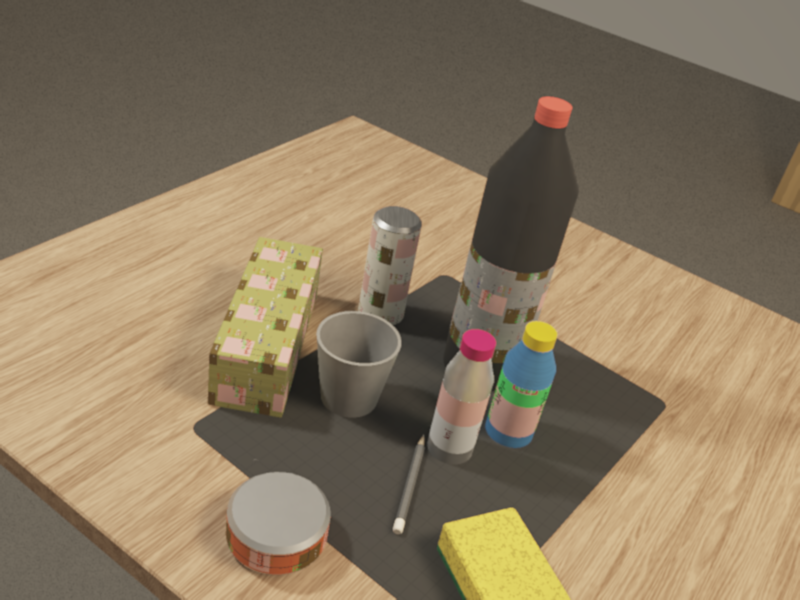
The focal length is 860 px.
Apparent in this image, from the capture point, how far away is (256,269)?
36.00 inches

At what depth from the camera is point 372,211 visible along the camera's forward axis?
1184 mm

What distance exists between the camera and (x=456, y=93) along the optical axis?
13.103ft

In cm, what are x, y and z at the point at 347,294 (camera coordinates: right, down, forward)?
(-6.2, -0.7, 102.0)

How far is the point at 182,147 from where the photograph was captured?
3.16 m

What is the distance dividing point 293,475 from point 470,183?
0.68 meters

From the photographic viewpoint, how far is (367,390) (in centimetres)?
82.7

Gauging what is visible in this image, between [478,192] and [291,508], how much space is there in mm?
691

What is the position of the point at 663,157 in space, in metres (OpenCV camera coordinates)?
(1.163, -0.629, 3.782)

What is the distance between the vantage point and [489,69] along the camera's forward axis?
14.154 feet

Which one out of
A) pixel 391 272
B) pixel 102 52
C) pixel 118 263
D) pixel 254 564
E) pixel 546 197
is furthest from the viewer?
pixel 102 52

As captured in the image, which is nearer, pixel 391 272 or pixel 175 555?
pixel 175 555

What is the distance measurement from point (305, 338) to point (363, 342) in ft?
0.31

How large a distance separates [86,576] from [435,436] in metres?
1.17

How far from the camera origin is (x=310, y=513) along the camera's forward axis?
2.318 feet

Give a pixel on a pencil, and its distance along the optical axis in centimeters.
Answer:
(409, 488), 78.1 centimeters

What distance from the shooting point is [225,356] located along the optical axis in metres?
0.80

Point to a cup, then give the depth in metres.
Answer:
(356, 345), 0.877 metres

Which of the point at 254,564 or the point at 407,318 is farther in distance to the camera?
the point at 407,318
